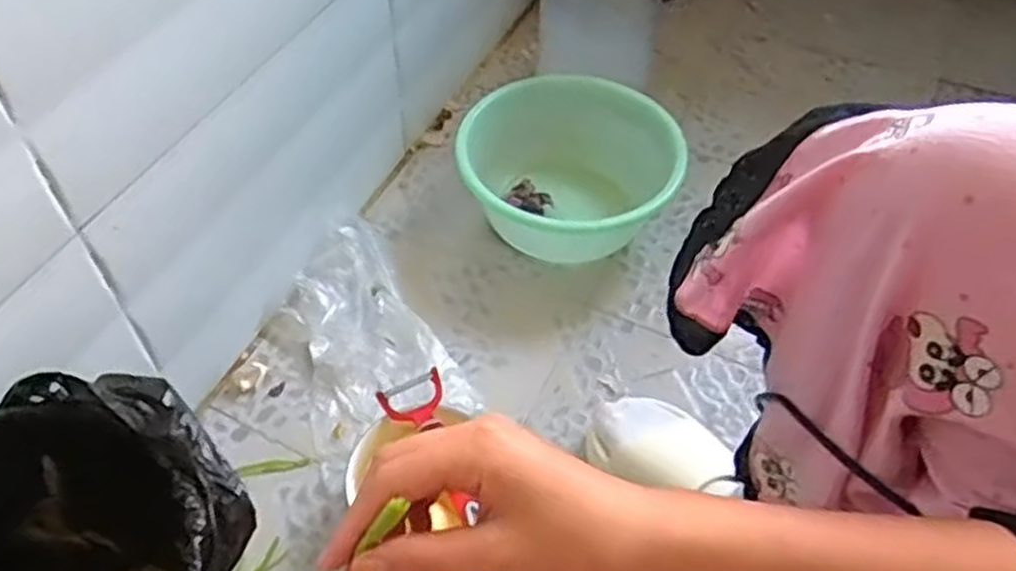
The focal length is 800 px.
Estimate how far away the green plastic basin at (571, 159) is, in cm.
99.6
